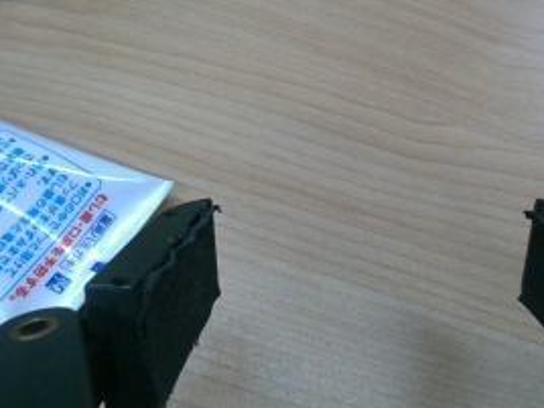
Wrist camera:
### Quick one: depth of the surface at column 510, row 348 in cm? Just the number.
11.7

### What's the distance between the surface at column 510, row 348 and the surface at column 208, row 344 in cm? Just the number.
8.4

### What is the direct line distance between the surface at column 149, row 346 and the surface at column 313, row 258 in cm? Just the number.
7.3

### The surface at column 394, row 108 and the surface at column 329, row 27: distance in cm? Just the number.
5.6

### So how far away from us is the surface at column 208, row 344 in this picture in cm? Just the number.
12.1

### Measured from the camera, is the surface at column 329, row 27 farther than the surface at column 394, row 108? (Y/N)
Y

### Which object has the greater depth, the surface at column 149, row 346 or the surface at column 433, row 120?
surface at column 433, row 120

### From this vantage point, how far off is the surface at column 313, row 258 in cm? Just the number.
13.4

